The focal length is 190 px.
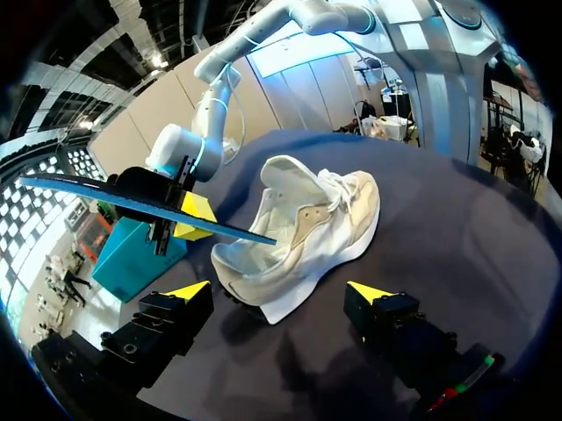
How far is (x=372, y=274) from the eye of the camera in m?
0.217

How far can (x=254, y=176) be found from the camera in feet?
2.002

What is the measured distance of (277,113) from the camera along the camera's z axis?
205.1 centimetres

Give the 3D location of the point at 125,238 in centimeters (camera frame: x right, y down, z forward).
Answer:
(-63.1, 9.5, 56.1)

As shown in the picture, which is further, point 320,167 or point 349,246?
point 320,167

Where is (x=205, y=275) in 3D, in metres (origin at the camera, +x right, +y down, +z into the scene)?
(-0.150, 0.124, 0.344)

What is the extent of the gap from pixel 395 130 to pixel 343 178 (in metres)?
2.198

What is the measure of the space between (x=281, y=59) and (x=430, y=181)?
1.956 metres

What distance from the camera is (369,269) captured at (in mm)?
224

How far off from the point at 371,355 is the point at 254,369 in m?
0.144

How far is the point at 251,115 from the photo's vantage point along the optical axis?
197.1 cm

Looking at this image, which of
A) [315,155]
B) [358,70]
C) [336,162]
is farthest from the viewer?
[358,70]

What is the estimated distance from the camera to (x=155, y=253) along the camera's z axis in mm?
204

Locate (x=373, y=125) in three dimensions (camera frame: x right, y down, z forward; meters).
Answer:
(1.176, -1.114, 1.912)

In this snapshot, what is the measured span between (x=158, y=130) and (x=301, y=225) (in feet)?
7.868

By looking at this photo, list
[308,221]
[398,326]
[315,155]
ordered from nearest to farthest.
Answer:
[398,326] < [308,221] < [315,155]

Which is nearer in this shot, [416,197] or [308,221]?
[308,221]

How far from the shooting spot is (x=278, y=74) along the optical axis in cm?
177.5

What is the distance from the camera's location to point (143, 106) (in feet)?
4.929

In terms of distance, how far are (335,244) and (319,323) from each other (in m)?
0.103

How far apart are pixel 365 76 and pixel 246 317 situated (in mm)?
3227

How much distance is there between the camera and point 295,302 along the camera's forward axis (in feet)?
0.706

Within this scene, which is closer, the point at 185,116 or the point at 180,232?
the point at 180,232
